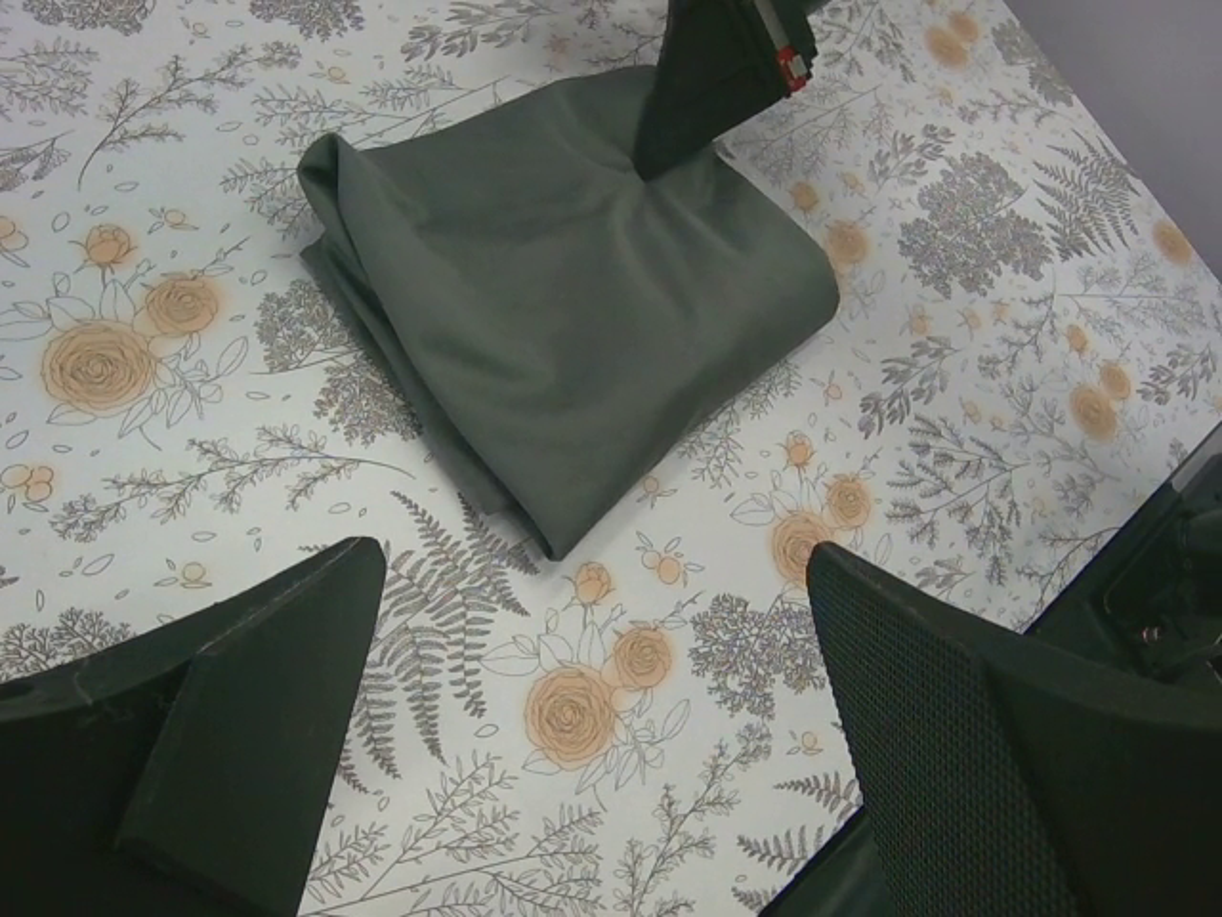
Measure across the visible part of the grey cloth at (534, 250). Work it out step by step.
Physical span ≈ 19.1 cm
Edge pixels: (432, 135), (691, 426)
Apparent span = √((691 - 432)² + (426 - 135)²) = 390 px
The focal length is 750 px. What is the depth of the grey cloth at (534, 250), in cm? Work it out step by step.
Distance = focal length × physical span / apparent span = 750 × 19.1 / 390 = 36.7 cm
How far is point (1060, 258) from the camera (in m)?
0.532
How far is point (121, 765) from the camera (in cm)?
7.0
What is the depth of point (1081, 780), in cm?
6.4
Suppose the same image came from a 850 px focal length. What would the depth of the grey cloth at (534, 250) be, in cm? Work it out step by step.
Distance = focal length × physical span / apparent span = 850 × 19.1 / 390 = 41.6 cm
